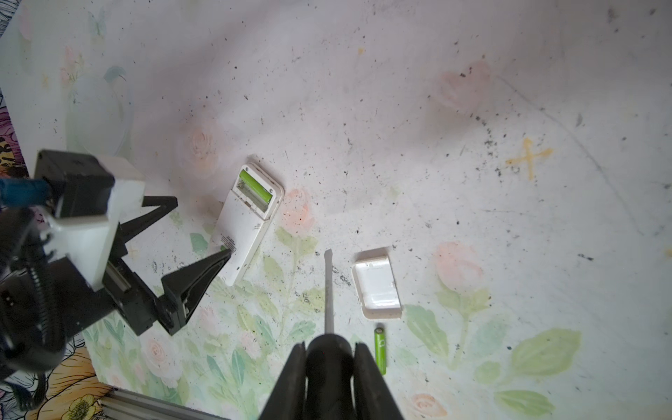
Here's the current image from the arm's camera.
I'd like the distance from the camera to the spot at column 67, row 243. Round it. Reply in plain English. Around 16 centimetres.
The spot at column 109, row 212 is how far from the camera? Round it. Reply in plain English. Looks like 16 centimetres.
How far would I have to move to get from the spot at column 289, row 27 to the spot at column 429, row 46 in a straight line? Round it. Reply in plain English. Around 13 centimetres.
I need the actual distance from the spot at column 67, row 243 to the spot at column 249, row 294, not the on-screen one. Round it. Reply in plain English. I get 17 centimetres.
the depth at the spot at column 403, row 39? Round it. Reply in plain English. Somewhere near 18 centimetres.
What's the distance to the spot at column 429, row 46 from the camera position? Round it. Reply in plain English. It's 18 centimetres away.
